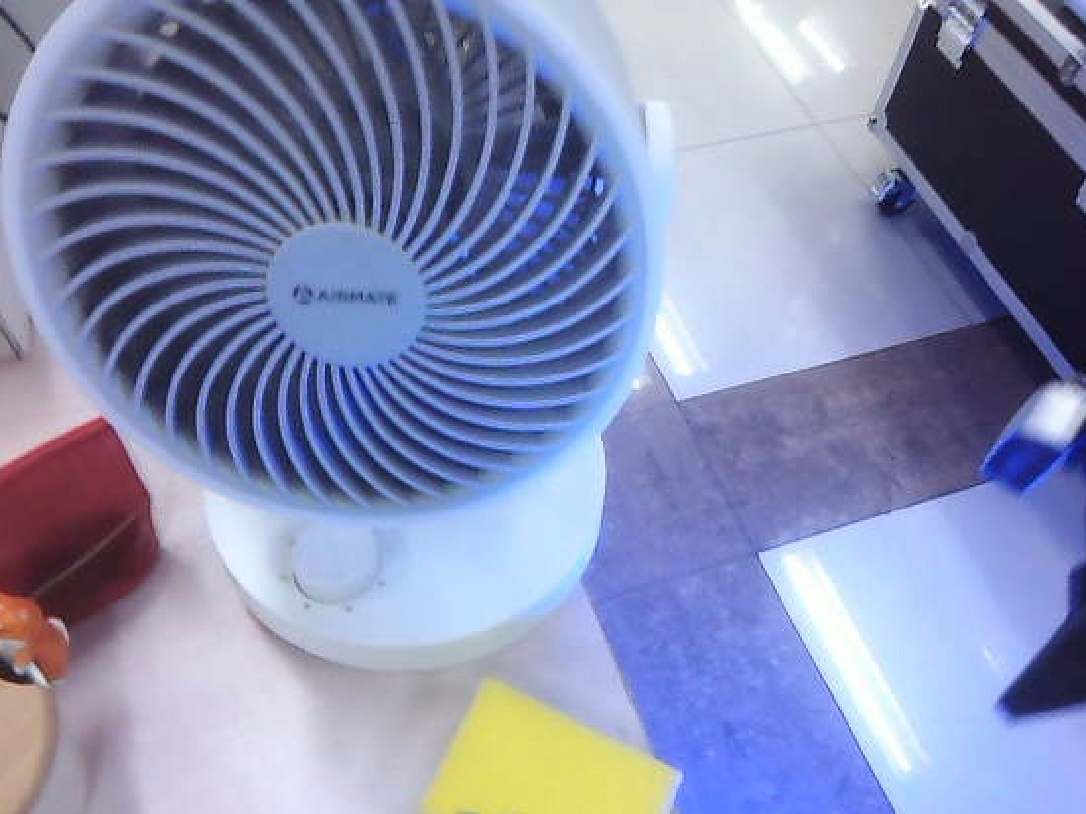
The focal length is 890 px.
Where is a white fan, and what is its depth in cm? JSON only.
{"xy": [334, 245], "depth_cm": 25.6}
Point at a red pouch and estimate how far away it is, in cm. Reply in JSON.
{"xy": [54, 531], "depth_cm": 41.9}
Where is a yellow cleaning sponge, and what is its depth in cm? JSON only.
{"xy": [588, 797], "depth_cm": 39.5}
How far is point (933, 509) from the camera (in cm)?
144.4
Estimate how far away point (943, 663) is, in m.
1.300
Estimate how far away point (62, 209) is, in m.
0.251
